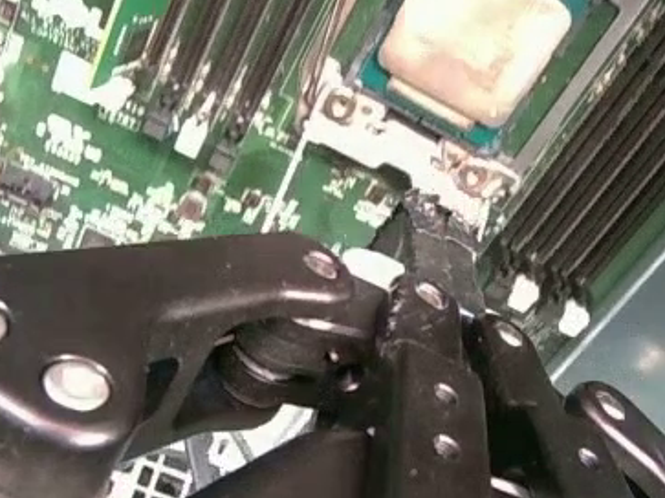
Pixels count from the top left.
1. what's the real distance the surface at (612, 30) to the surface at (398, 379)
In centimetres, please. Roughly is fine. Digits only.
16
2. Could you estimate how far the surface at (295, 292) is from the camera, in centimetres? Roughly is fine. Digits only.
11
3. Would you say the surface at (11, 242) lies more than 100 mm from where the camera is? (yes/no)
Yes
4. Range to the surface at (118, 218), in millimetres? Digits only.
247
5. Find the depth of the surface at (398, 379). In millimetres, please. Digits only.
90
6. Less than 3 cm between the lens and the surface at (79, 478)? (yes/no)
No
